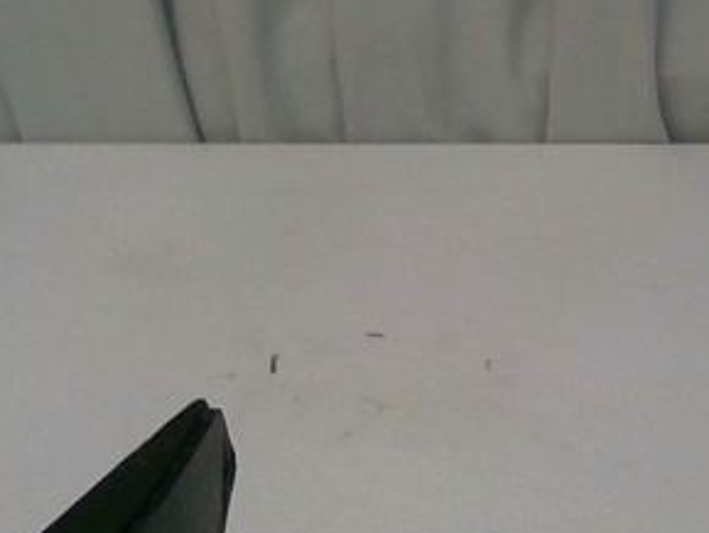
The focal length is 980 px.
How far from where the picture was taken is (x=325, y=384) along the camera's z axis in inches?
19.49

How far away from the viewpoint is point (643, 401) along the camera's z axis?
0.462 metres

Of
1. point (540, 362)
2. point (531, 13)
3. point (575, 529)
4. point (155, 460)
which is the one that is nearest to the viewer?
point (155, 460)

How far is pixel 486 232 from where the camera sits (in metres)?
0.605

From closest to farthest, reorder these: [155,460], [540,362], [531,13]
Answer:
[155,460] < [540,362] < [531,13]

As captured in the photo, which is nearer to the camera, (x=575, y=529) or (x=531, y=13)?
(x=575, y=529)

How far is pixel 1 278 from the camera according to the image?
1.979 ft

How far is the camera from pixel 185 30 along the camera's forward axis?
644 millimetres

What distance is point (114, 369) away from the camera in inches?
20.50

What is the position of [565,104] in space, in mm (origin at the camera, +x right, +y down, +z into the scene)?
(135, -104, 611)

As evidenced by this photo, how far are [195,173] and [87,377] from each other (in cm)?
21.5

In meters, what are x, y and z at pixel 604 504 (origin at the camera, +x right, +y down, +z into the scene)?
(0.107, 0.102, 0.417)

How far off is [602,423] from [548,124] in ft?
0.786

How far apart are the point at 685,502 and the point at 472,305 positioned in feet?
0.556

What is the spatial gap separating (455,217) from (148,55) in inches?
8.74

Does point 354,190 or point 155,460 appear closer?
point 155,460

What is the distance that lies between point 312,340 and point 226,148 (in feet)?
0.800

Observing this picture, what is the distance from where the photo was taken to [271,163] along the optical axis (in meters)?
0.699

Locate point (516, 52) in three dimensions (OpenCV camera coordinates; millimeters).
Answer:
(103, -136, 610)

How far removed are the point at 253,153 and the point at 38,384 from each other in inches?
10.03

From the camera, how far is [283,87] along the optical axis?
65.1cm

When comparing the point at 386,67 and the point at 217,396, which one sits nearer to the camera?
the point at 217,396

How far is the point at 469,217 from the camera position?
62.2cm
